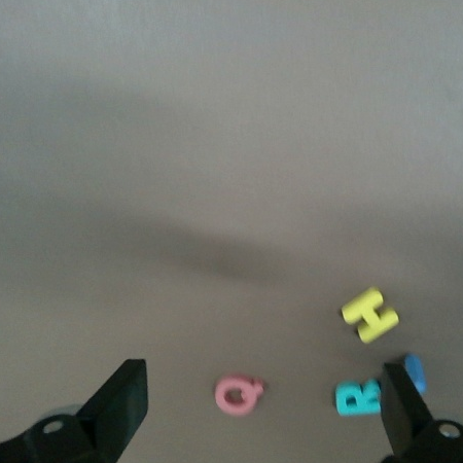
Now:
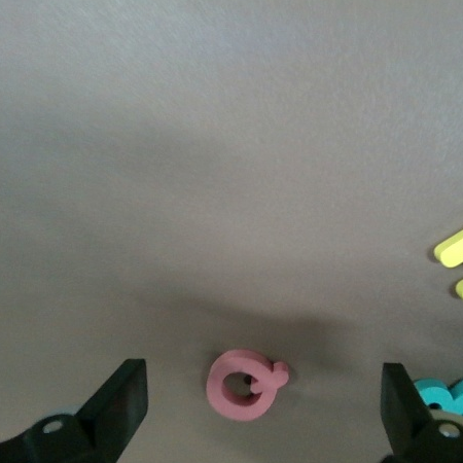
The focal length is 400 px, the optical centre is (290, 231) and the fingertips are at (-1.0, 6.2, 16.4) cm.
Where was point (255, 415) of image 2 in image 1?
[245, 411]
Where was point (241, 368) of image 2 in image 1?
[234, 384]
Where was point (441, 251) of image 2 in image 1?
[344, 311]
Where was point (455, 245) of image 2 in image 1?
[351, 307]
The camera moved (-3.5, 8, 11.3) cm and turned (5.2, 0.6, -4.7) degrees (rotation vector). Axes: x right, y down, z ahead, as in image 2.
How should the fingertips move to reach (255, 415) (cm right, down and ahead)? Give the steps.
Same point in image 1: (245, 411)
Lens distortion: small
With the camera's turn undone = (245, 411) rotated by (-5.2, -0.6, 4.7) degrees = (222, 452)
Disparity in y = 452 - 415 = 37 px
Pixels from centre = 452 - 231 = 221 px
Depth = (focal length * move down - pixels from centre * move ahead) / disparity = (400 * 8 - 221 * 11.3) / 37 = (3200 - 2497.3) / 37 = 702.7 / 37 = 19.0 cm
Right of the camera = (x - centre x) * depth / focal length = (255 - 290) * 19.0 / 400 = -1.7 cm
Down from the camera = (y - centre y) * depth / focal length = (415 - 231) * 19.0 / 400 = 8.7 cm
Offset = (right, down, depth) - fingertips = (-1.7, 8.7, 19.0) - (-1.0, 6.2, 16.4) = (-0.7, 2.5, 2.6) cm
Would the fingertips close on that exact spot? no
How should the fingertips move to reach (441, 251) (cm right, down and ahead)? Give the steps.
Same point in image 1: (344, 311)
Lens distortion: small
With the camera's turn undone = (344, 311) rotated by (-5.2, -0.6, 4.7) degrees = (333, 354)
Disparity in x = 333 - 441 = -108 px
Pixels from centre = 333 - 290 = 43 px
Depth = (focal length * move right - pixels from centre * move ahead) / disparity = (400 * (-3.5) - 43 * 11.3) / (-108) = (-1400 - 485.9) / (-108) = -1885.9 / (-108) = 17.5 cm
Right of the camera = (x - centre x) * depth / focal length = (441 - 290) * 17.5 / 400 = 6.6 cm
Down from the camera = (y - centre y) * depth / focal length = (251 - 231) * 17.5 / 400 = 0.9 cm
Offset = (right, down, depth) - fingertips = (6.6, 0.9, 17.5) - (-1.0, 6.2, 16.4) = (7.6, -5.3, 1.1) cm
Would the fingertips close on that exact spot? no
